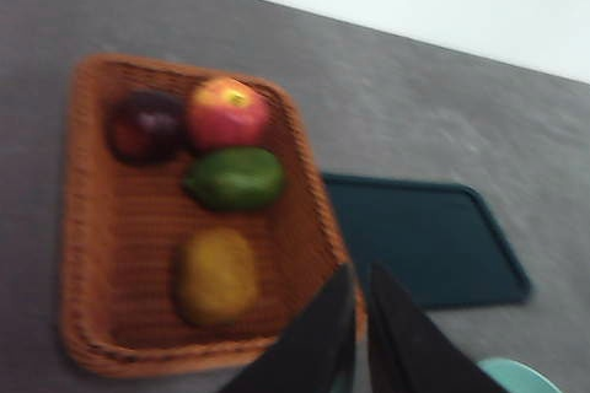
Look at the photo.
Going 20 inches along the direction the fingers point: short of the golden fruit at pixel (218,276) still? (Y/N) -> N
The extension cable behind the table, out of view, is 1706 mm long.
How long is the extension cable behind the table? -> 1706 mm
what sideways move puts the gripper in line with the golden fruit at pixel (218,276)? Measure in inches. Use a full sentence. -> The lateral offset of the golden fruit at pixel (218,276) from the gripper fingertips is 4 inches left.
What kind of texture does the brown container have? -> It has a woven, wicker-like texture.
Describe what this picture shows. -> A brown basket holding four fruit-like or vegetable-like items sits on a grey surface beside a dark tray, with a dark gripper and part of a pale green round item at the bottom.
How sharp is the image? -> Blurry and out of focus
